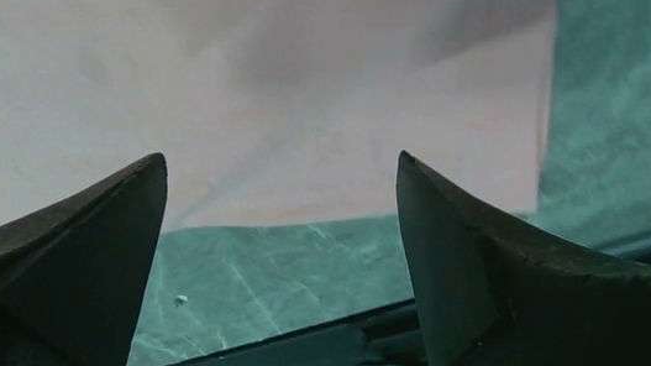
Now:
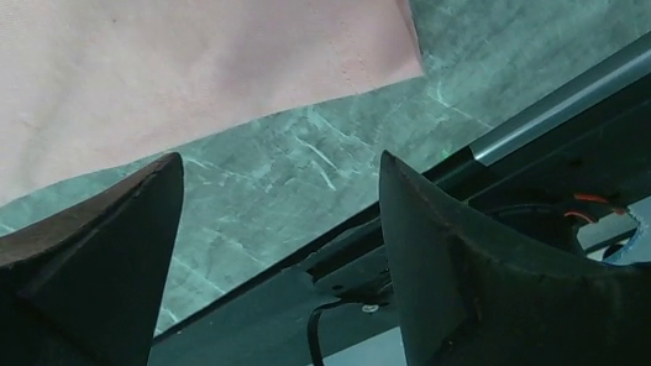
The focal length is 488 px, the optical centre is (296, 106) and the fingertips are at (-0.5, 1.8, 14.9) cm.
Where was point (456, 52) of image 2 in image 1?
[563, 197]
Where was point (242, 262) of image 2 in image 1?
[311, 312]
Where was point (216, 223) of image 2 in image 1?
[307, 278]
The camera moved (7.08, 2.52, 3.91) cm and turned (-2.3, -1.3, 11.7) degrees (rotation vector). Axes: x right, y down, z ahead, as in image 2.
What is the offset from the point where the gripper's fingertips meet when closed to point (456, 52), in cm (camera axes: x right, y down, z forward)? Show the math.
In image 1: (563, 197)
Lens distortion: small
With the camera's turn undone = (563, 197) rotated by (2.3, 1.3, -11.7) degrees = (587, 121)
Disparity in x = 587 - 456 = 131 px
Pixels from centre = 587 - 296 = 291 px
Depth = (focal length × move right - pixels from centre × move ahead) / disparity = (488 × 7.08 - 291 × 3.91) / 131 = (3455.04 - 1137.81) / 131 = 2317.23 / 131 = 17.7 cm
Right of the camera = (x - centre x) × depth / focal length = (456 - 296) × 17.7 / 488 = 5.8 cm
Down from the camera = (y - centre y) × depth / focal length = (52 - 106) × 17.7 / 488 = -2.0 cm
From the fingertips = (right, down, depth) - fingertips = (5.8, -2.0, 17.7) - (-0.5, 1.8, 14.9) = (6.3, -3.8, 2.8) cm
Would closing now pinch that exact spot? no
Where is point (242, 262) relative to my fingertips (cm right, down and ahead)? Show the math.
In image 1: (311, 312)
Lens distortion: small
With the camera's turn undone = (311, 312) rotated by (2.3, 1.3, -11.7) degrees = (361, 281)
Disparity in x = 361 - 242 = 119 px
Pixels from centre = 361 - 296 = 65 px
Depth = (focal length × move right - pixels from centre × move ahead) / disparity = (488 × 7.08 - 65 × 3.91) / 119 = (3455.04 - 254.15) / 119 = 3200.89 / 119 = 26.9 cm
Right of the camera = (x - centre x) × depth / focal length = (242 - 296) × 26.9 / 488 = -3.0 cm
Down from the camera = (y - centre y) × depth / focal length = (262 - 106) × 26.9 / 488 = 8.6 cm
From the fingertips = (right, down, depth) - fingertips = (-3.0, 8.6, 26.9) - (-0.5, 1.8, 14.9) = (-2.5, 6.8, 12.0) cm
Would closing now pinch that exact spot? no
